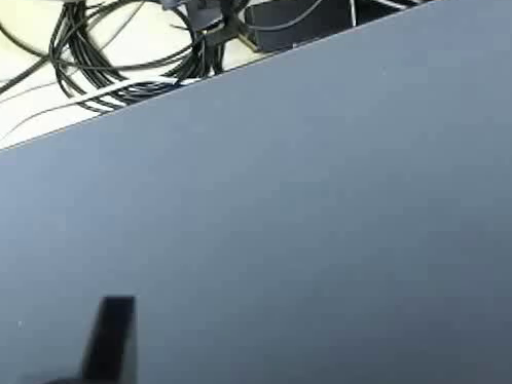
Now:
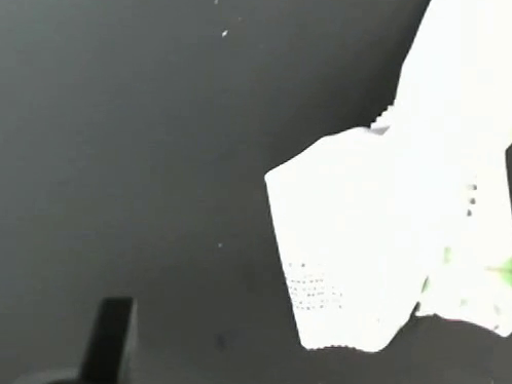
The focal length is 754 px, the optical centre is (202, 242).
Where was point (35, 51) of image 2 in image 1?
[494, 350]
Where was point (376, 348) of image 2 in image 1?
out of view
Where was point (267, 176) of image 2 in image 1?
out of view
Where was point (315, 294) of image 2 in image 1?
out of view
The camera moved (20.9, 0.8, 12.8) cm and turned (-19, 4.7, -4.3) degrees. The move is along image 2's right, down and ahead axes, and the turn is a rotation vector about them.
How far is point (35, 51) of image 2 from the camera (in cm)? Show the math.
Same point in image 1: (494, 350)
Lens distortion: small
Without the rotation = (494, 350) rotated by (19, -4.7, 4.3) degrees = (426, 117)
Shift in x = 426 - 35 = 391 px
Pixels from centre = 426 - 202 = 224 px
Depth = (focal length × move right - pixels from centre × move ahead) / shift = (754 × 20.9 - 224 × 12.8) / 391 = (15758.6 - 2867.2) / 391 = 12891.4 / 391 = 33.0 cm
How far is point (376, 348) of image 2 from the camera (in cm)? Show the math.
Same point in image 1: out of view, so can't triangulate
Estimated depth ≈ 36.5 cm
